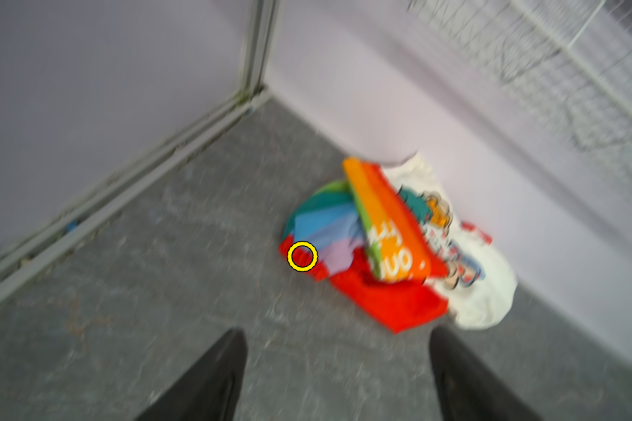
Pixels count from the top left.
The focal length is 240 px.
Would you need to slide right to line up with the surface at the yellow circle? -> No
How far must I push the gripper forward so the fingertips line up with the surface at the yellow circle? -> 7.5 in
